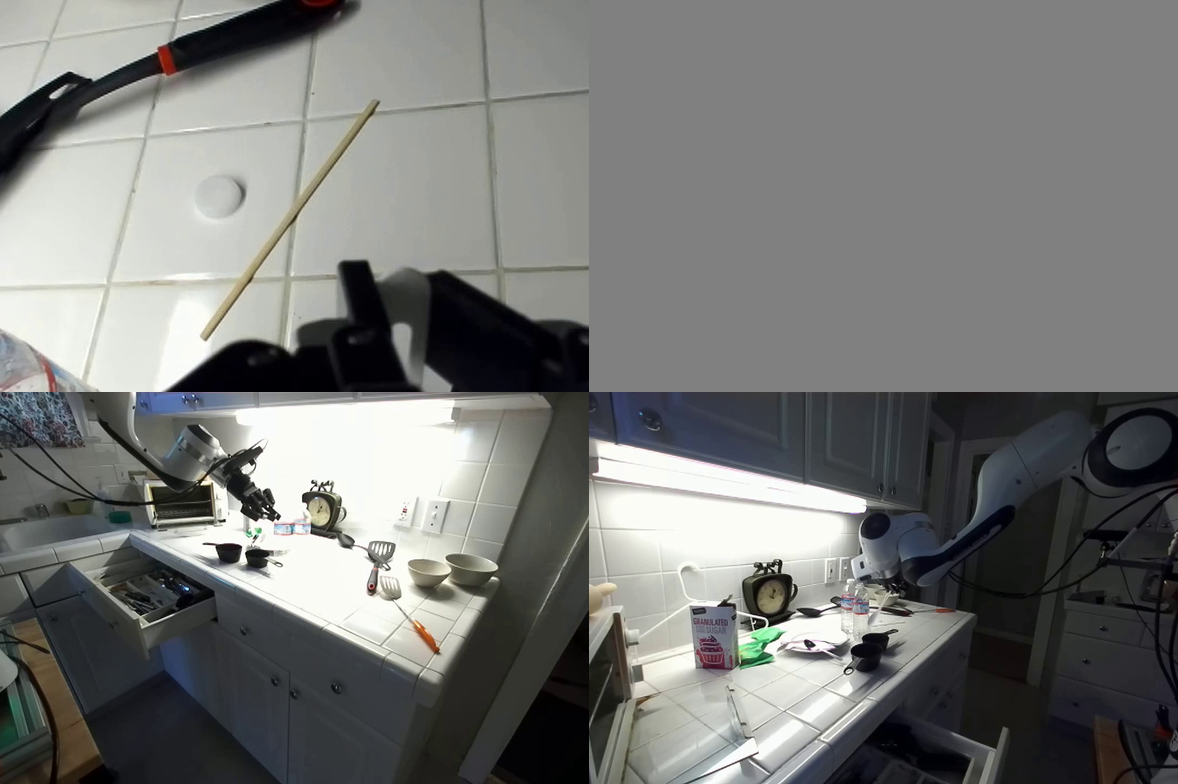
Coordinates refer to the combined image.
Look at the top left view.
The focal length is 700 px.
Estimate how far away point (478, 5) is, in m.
0.453
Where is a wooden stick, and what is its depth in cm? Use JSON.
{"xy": [292, 217], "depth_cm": 40.6}
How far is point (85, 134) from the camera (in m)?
0.498
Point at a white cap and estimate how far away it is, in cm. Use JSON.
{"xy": [219, 197], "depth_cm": 42.6}
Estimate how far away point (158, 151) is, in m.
0.467
